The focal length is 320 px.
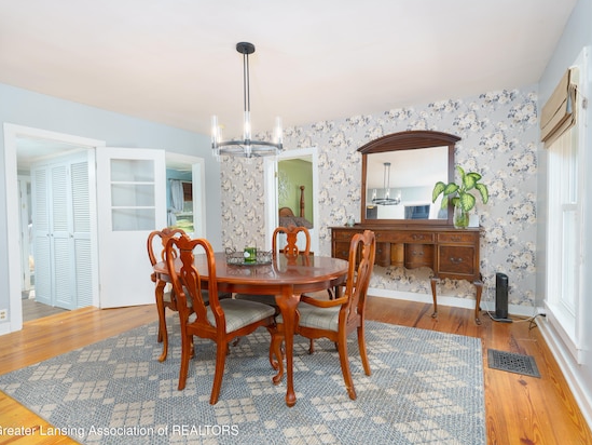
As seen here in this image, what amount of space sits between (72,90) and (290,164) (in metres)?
3.83

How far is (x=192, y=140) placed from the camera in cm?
478

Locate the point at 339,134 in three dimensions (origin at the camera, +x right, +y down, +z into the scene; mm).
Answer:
(566, -1145, 4113)

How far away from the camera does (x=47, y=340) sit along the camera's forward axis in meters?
2.78

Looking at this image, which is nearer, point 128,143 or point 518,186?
point 518,186

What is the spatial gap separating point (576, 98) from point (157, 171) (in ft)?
12.8

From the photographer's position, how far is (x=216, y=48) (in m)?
2.33

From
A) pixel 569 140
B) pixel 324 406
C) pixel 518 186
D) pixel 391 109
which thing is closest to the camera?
pixel 324 406

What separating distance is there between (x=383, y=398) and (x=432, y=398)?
0.28 m

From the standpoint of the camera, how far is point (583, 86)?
1.70 m

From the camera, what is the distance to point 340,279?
1997mm

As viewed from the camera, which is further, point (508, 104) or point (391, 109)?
point (391, 109)

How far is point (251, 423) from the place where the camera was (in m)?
1.60

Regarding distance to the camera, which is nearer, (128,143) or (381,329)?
(381,329)

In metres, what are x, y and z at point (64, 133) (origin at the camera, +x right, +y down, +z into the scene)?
(-2.44, -0.94, 3.41)

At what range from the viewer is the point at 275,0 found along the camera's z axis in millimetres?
1813

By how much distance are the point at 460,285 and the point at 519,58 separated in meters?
2.22

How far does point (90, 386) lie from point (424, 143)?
144 inches

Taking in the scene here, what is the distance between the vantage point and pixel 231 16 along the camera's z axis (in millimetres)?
1963

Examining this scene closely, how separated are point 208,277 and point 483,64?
107 inches

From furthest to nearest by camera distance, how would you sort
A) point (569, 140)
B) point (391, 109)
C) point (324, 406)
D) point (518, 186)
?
point (391, 109) > point (518, 186) > point (569, 140) > point (324, 406)

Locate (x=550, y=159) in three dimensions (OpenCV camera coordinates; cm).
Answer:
(204, -51, 249)

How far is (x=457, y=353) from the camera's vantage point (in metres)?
2.32
